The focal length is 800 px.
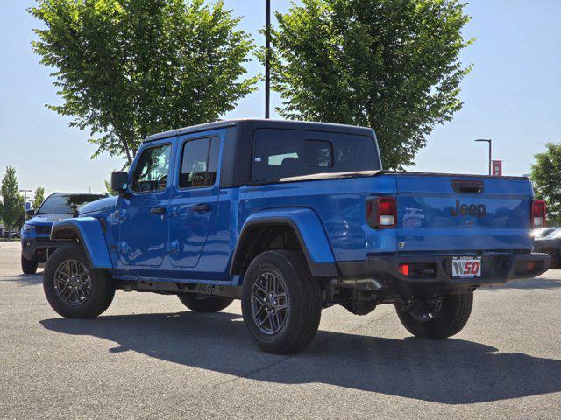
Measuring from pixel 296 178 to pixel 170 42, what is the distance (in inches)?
847

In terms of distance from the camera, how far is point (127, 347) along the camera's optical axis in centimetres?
721

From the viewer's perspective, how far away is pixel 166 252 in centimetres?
823

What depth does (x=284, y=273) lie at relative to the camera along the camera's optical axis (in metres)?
6.67

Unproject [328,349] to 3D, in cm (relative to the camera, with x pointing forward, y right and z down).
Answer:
(716, 43, 125)

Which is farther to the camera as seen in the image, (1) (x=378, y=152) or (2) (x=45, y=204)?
(2) (x=45, y=204)

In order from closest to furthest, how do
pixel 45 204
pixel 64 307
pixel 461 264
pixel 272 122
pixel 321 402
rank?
pixel 321 402
pixel 461 264
pixel 272 122
pixel 64 307
pixel 45 204

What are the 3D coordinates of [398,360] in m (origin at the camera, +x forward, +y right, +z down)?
(6.56, 0.97, 1.24)

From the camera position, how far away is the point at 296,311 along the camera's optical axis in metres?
6.55

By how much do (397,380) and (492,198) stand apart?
1.97m

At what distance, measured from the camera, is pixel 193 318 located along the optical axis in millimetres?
9703

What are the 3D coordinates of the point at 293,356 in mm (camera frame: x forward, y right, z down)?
(6738, 107, 1238)

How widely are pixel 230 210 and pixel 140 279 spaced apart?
1.92 meters

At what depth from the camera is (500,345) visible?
745 cm

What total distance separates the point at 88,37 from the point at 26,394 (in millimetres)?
22357

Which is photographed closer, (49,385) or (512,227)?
(49,385)

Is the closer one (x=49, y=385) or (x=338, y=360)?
(x=49, y=385)

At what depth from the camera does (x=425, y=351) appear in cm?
712

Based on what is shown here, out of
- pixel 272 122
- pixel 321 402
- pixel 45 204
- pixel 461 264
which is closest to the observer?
pixel 321 402

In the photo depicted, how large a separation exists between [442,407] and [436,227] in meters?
1.87

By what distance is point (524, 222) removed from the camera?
7.05 meters

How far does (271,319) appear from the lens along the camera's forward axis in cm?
688

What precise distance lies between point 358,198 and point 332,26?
752 inches
